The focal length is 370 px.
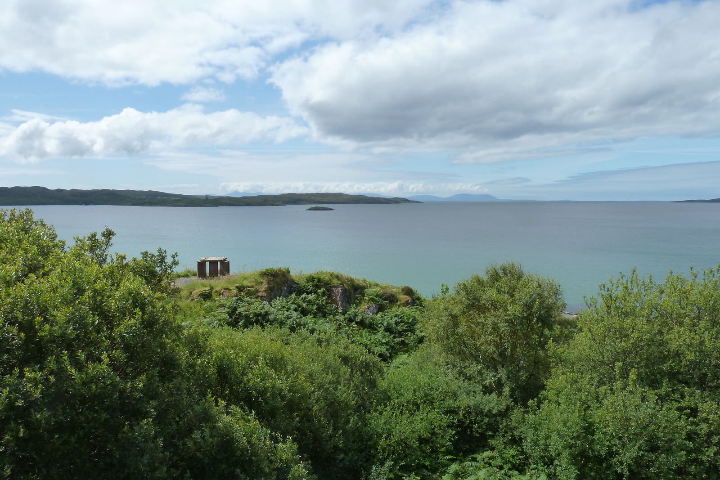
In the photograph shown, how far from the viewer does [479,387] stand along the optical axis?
46.1ft

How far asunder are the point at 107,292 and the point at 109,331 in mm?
778

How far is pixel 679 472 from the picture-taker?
10.2 metres

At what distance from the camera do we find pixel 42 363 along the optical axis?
5.82 meters

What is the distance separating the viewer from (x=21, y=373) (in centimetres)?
562

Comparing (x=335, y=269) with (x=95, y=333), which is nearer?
(x=95, y=333)

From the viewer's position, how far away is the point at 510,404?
13562 millimetres

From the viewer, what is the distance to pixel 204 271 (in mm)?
23766

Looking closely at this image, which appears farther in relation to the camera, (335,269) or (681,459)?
(335,269)

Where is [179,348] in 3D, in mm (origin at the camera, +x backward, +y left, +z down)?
(-7695, 3740, 2250)

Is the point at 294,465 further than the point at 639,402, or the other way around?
the point at 639,402

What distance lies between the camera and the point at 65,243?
375 inches

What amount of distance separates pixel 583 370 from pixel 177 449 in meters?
12.4

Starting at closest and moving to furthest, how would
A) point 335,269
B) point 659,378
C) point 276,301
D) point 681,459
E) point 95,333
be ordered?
1. point 95,333
2. point 681,459
3. point 659,378
4. point 276,301
5. point 335,269

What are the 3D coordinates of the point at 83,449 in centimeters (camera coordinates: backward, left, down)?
(-587, 437, 332)

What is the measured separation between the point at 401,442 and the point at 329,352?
3.76 metres

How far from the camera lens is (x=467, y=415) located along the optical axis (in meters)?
13.5

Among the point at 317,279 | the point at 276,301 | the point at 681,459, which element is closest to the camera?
the point at 681,459

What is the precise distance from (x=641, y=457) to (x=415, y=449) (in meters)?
6.11

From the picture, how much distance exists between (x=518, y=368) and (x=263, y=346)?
33.9 feet

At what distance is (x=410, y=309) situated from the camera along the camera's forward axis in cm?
2547

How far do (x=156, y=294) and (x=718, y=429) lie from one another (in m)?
14.6

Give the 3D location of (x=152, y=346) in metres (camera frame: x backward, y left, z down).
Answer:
(-6.88, 3.85, 1.97)
